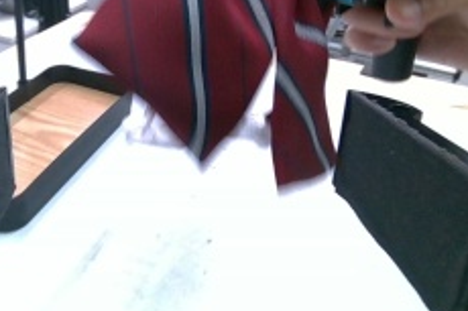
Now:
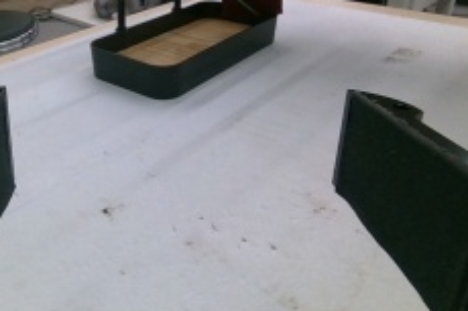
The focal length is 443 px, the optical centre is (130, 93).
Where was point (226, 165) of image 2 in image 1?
out of view
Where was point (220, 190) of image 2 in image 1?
out of view
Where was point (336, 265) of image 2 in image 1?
out of view
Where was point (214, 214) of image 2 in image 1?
out of view
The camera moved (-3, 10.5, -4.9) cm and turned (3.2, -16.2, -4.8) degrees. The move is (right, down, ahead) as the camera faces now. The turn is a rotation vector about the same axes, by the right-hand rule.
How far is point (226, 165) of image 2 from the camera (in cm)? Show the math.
Same point in image 1: out of view, so can't triangulate
Estimated depth: about 27.9 cm
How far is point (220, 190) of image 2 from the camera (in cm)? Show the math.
Same point in image 1: out of view, so can't triangulate
Estimated depth: about 25.7 cm
